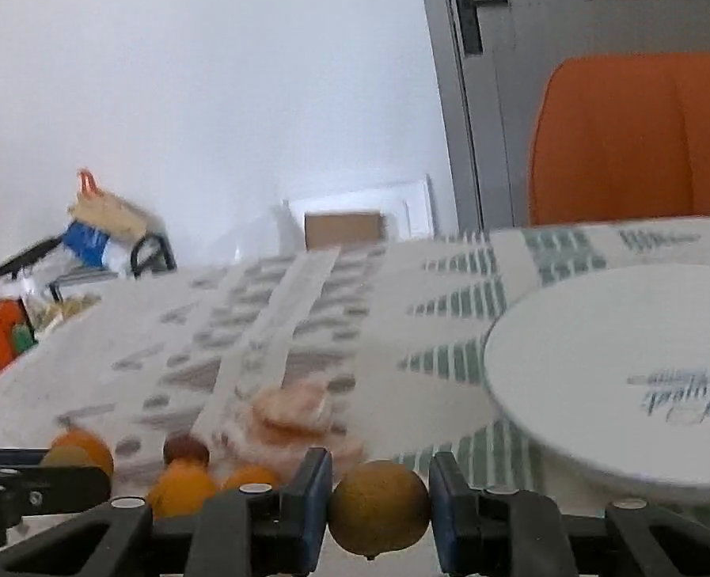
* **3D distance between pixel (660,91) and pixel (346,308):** 58 centimetres.
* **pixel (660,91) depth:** 71 centimetres.
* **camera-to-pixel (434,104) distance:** 166 centimetres.
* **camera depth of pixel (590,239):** 49 centimetres.
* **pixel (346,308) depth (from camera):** 45 centimetres.
